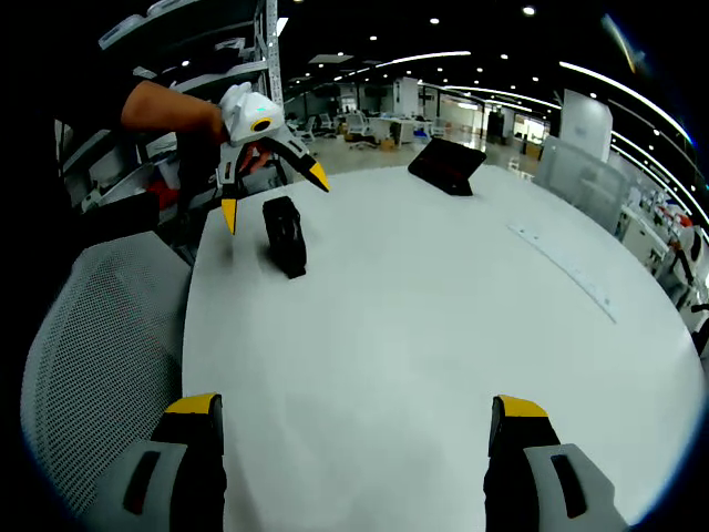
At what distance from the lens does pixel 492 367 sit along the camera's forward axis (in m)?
0.190

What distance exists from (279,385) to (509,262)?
347 mm

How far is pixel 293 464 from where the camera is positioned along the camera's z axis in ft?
0.440

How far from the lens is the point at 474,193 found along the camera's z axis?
51.4 cm

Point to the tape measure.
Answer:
(283, 234)

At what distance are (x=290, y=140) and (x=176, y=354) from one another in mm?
334

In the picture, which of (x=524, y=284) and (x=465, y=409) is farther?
(x=524, y=284)

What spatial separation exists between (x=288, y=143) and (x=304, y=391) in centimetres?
31.3

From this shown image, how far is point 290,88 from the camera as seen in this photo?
12.131ft

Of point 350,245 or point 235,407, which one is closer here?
point 235,407

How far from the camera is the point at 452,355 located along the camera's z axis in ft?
0.672

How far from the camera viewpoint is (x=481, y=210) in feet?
1.445

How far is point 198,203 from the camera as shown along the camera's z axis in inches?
36.49

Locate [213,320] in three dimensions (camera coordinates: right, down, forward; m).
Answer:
(-0.176, 0.048, 0.244)

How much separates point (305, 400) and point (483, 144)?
221.63 inches

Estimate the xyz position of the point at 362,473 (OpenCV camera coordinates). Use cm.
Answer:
(0.3, 14.2, 13.0)

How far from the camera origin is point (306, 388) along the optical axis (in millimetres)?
186

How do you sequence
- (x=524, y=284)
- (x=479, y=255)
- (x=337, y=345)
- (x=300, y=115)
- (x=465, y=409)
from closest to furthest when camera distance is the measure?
1. (x=465, y=409)
2. (x=337, y=345)
3. (x=524, y=284)
4. (x=479, y=255)
5. (x=300, y=115)
